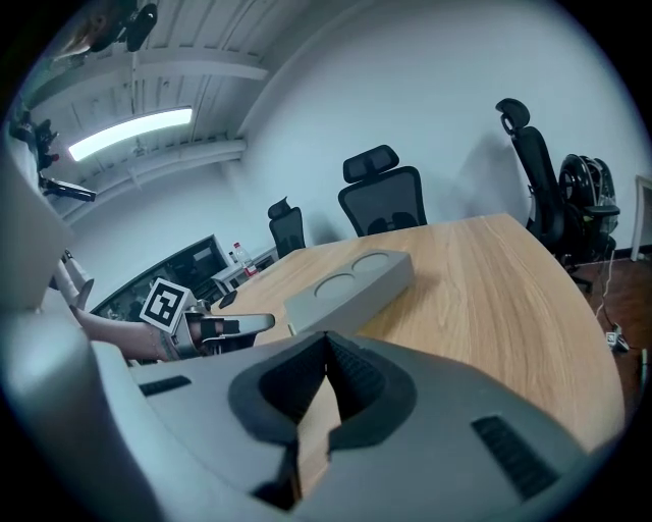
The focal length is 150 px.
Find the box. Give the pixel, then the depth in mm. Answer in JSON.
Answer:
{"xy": [350, 285], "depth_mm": 260}

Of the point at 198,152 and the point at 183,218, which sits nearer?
the point at 198,152

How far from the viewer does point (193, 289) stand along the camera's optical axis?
2.029 meters

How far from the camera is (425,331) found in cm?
18.3

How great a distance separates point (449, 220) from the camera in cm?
105.3

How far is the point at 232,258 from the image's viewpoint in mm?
2368

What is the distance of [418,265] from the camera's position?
1.094 ft

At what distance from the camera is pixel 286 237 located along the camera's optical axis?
63.89 inches

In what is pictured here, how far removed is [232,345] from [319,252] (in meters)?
0.665

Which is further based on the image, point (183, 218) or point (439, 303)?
point (183, 218)

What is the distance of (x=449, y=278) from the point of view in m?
0.246

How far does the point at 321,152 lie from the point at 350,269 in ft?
5.178

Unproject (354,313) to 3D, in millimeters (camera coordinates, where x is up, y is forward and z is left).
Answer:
(-86, 231, -44)

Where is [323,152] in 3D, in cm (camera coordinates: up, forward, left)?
(109.2, 140.8, 2.5)

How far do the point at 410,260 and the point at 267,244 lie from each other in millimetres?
2833

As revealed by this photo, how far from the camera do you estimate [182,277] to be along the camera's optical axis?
6.343ft

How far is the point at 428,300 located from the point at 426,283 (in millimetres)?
49

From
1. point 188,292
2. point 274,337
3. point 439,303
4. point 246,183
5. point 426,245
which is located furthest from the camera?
point 246,183
